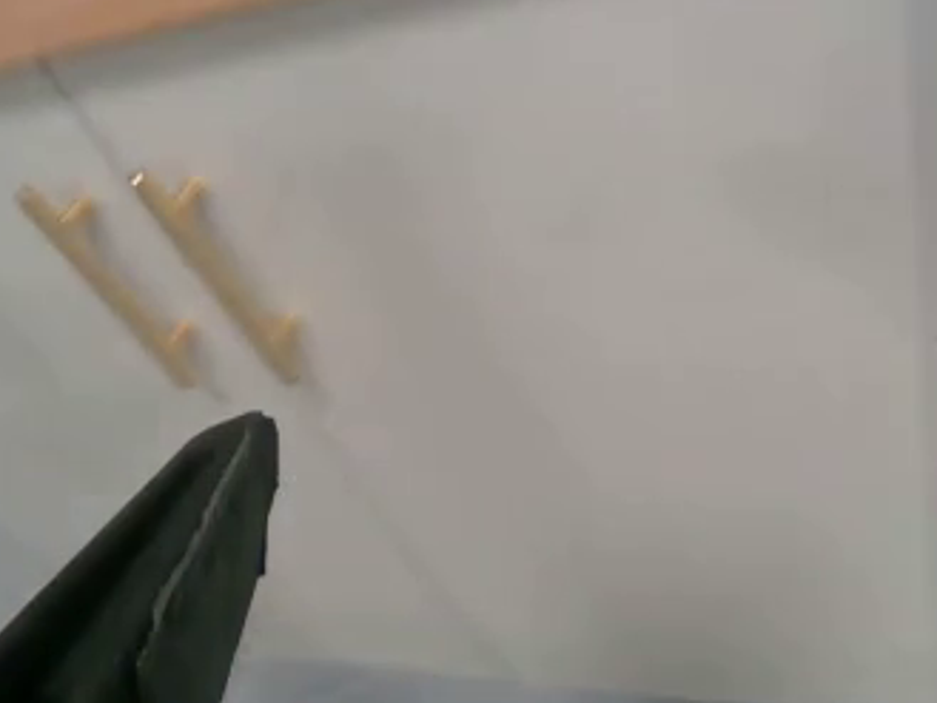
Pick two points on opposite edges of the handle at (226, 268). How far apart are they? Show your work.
Real span ≈ 12.1 cm
Endpoints: (174, 195), (300, 371)
Apparent span = √((300 - 174)² + (371 - 195)²) = 216 px
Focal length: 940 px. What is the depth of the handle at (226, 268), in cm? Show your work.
Distance from the camera = focal length · real span / apparent span = 940 · 12.1 / 216 = 52.7 cm
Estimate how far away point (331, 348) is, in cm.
52.9
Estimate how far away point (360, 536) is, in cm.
68.2
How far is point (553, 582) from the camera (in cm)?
65.9
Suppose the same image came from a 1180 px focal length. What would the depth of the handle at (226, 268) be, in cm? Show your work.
Distance from the camera = focal length · real span / apparent span = 1180 · 12.1 / 216 = 66.1 cm
